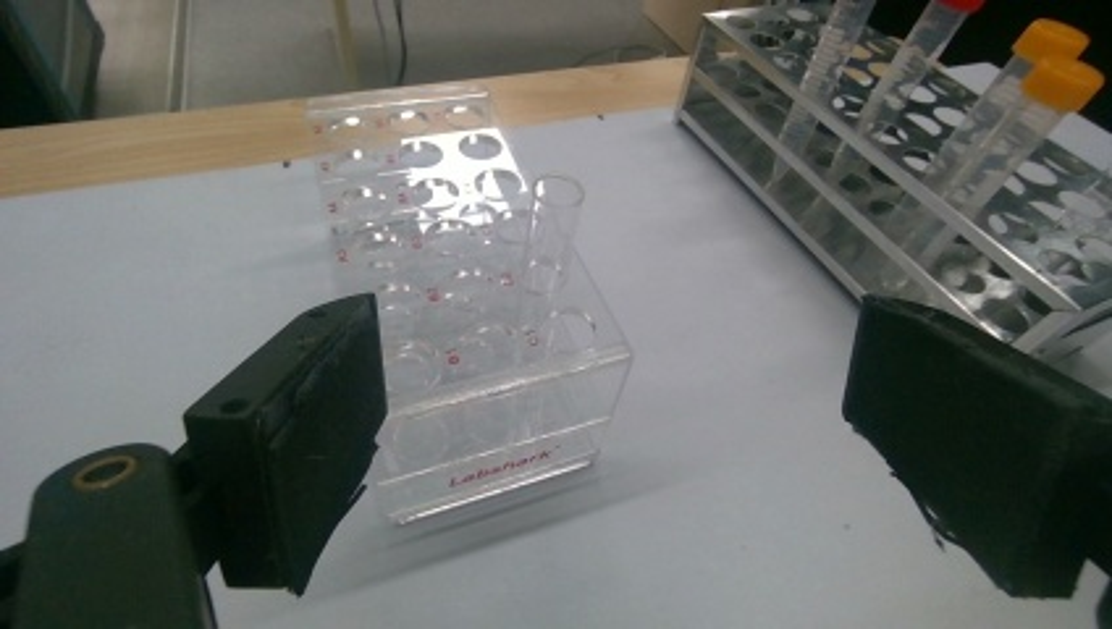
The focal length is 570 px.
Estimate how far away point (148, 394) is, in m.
0.22
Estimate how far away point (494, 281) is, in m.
0.18
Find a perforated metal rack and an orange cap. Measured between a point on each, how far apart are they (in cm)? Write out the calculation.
Perforated metal rack: pixel (1016, 271), depth ≈ 21.6 cm
Orange cap: pixel (1063, 82), depth ≈ 19.9 cm
Difference in the image plane ≈ 6.5 cm
Depth difference = 21.6 − 19.9 = 1.7 cm
Distance = √(difference in the image plane² + depth difference²) = √(6.5² + 1.7²) = 6.7 cm
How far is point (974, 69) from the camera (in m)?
0.50
